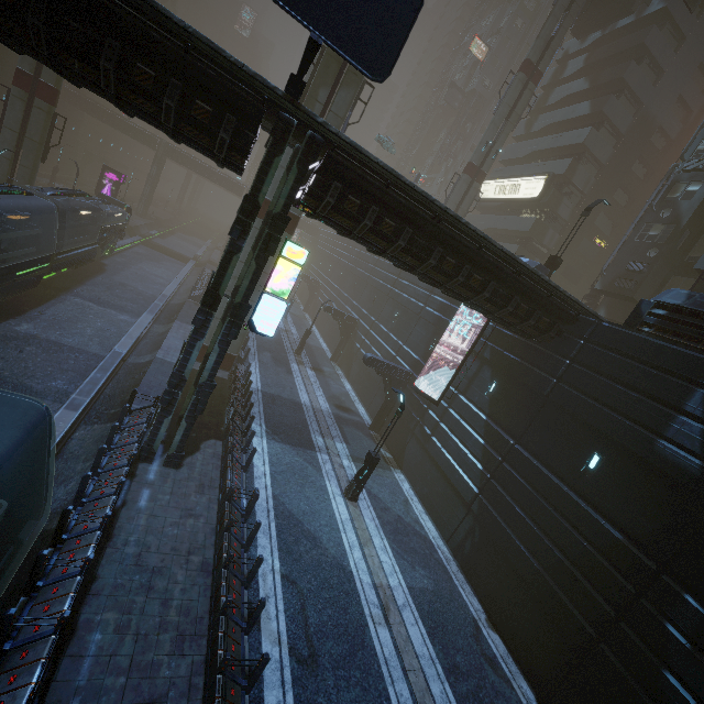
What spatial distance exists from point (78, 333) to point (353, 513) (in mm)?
17858

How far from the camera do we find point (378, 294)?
1291 inches

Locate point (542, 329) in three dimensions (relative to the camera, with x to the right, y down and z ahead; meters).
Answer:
(8.11, -0.96, 14.96)

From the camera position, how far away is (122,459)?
10789mm

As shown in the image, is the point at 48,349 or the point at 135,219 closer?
the point at 48,349

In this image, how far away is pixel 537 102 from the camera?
41.3 meters

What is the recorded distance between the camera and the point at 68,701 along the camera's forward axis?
652 cm

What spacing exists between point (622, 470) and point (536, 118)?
43869mm

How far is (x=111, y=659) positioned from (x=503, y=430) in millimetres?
15224

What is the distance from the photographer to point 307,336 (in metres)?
31.1

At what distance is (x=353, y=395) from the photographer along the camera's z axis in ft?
95.3

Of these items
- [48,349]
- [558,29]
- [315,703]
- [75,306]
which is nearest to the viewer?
[315,703]

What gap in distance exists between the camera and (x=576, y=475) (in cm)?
1284

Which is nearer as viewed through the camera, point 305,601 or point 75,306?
point 305,601

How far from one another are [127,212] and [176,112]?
91.8 ft

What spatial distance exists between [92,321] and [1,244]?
18.2 feet

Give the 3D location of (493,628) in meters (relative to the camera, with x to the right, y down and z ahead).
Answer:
(5.33, 10.43, 13.27)

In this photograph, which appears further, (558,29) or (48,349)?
(558,29)

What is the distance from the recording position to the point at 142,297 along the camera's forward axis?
29031mm

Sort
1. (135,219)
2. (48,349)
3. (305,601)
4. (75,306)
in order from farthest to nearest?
(135,219) > (75,306) > (48,349) > (305,601)

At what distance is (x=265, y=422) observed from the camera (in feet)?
61.0

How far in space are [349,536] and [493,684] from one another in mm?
6270

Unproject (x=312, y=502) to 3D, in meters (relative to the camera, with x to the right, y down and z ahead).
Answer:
(-1.64, 6.30, 14.77)
